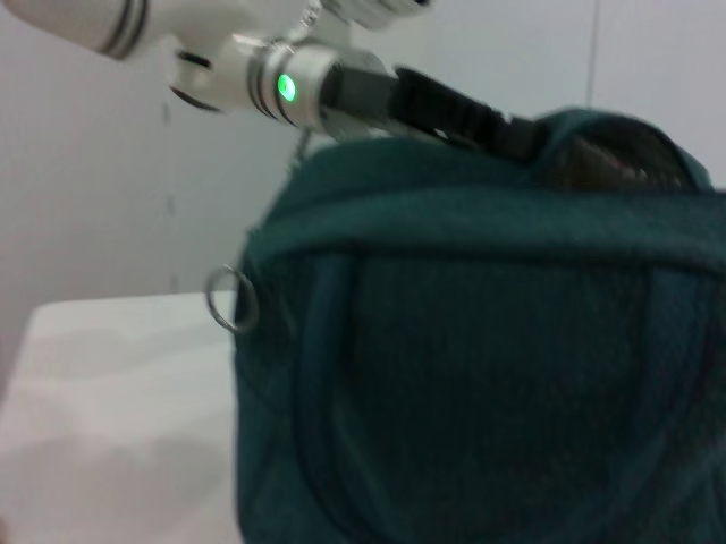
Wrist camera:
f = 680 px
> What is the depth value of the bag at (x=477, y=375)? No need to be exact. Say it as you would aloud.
Twenty-seven centimetres
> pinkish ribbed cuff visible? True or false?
False
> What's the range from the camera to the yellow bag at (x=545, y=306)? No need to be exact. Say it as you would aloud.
Not in this picture
